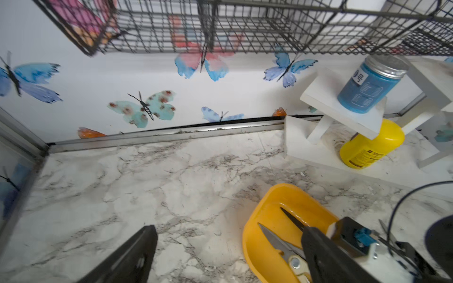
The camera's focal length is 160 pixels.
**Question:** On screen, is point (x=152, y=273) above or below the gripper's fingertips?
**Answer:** In the picture, point (x=152, y=273) is below the gripper's fingertips.

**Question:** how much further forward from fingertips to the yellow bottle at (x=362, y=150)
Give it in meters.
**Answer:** About 0.264 m along the axis.

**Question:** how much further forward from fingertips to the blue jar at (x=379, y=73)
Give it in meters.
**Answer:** About 0.221 m along the axis.

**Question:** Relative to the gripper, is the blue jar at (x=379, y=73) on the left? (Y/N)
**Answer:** N

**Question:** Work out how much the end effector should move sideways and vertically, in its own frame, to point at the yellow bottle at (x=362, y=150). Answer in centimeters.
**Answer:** Move the gripper 31.5 cm to the right and 9.3 cm down.

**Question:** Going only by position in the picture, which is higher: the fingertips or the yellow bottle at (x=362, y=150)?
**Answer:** The yellow bottle at (x=362, y=150) is higher in the picture.

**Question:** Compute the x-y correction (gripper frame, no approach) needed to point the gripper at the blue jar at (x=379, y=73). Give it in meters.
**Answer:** The alignment correction needed for the blue jar at (x=379, y=73) in the end effector's frame is 0.250 m to the right and 0.068 m up.

